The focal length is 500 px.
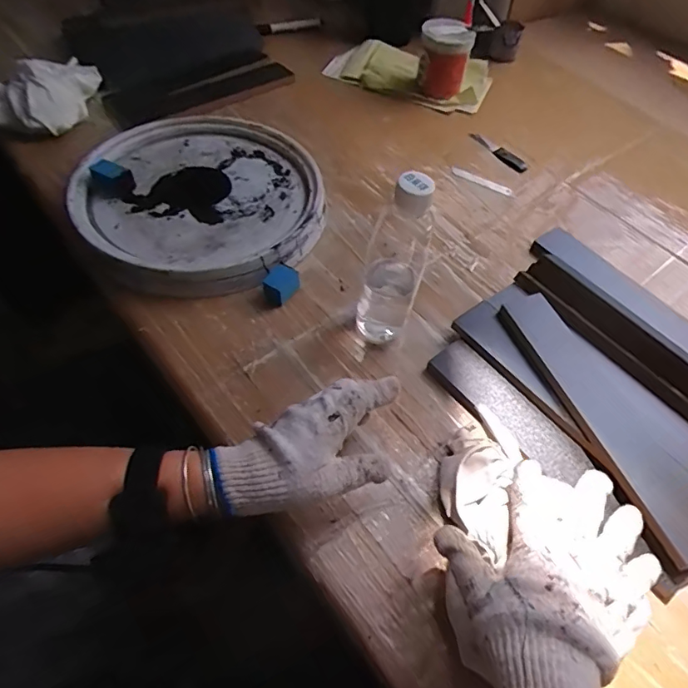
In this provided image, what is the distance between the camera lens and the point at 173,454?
0.374 metres

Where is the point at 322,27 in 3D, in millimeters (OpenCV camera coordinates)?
(-38, -585, 938)

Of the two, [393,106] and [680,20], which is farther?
[680,20]

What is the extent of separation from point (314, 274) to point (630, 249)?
41.4 cm

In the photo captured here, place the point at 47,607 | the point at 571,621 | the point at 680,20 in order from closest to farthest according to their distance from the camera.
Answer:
1. the point at 571,621
2. the point at 47,607
3. the point at 680,20

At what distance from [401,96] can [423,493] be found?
69.1 centimetres

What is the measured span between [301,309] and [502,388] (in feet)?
0.758

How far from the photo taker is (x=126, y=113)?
0.746m

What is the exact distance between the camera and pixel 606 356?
52.0cm

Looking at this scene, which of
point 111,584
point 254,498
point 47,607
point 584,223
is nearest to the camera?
point 254,498

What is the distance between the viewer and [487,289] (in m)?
0.615

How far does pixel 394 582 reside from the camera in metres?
0.401

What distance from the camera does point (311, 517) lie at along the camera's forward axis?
42.0 cm

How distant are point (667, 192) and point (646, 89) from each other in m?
0.326

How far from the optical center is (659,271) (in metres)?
0.628

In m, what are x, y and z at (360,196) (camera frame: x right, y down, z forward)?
(0.024, -0.202, 0.692)

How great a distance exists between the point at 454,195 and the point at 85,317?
78.0 centimetres

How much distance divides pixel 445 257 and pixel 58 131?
0.553m

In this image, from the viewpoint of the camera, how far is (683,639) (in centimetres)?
38.0

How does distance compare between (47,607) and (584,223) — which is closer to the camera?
(47,607)

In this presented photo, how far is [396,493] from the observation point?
44.4cm

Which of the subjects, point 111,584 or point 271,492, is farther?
point 111,584

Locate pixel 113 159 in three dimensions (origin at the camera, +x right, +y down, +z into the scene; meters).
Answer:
(-0.291, -0.234, 0.654)
